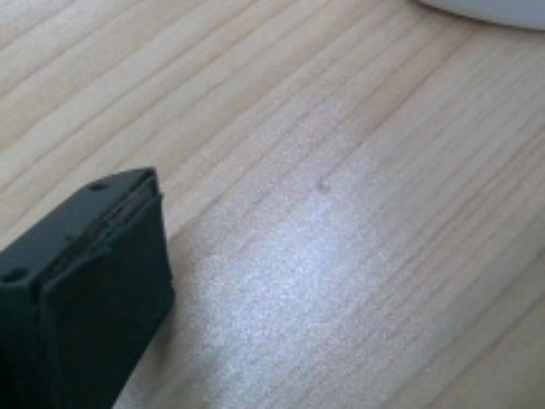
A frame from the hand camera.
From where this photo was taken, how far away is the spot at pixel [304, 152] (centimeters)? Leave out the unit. 11.6
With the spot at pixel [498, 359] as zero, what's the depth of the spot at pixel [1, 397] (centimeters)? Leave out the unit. -2.6
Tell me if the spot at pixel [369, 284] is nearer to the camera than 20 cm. Yes.
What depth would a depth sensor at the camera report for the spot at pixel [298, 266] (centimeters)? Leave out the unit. 10.6
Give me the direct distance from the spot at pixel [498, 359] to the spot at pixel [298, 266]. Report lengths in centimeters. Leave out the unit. 4.1
